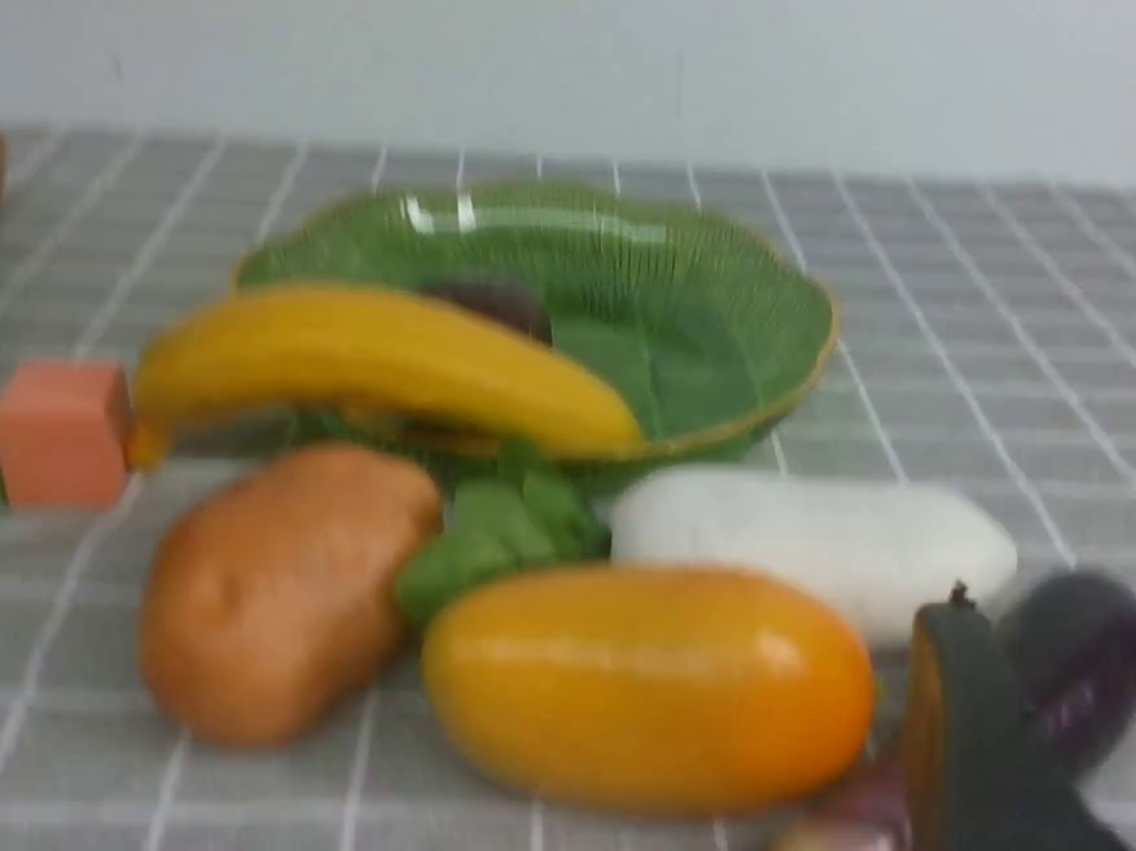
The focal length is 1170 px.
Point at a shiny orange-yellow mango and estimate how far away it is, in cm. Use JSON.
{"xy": [656, 691], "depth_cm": 28.6}
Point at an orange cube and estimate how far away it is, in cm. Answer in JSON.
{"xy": [62, 415], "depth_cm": 39.7}
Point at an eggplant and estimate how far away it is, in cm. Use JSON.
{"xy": [1075, 628], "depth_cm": 33.6}
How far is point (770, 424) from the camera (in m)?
0.439
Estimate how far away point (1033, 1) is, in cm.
73.1
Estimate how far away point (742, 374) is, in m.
0.516
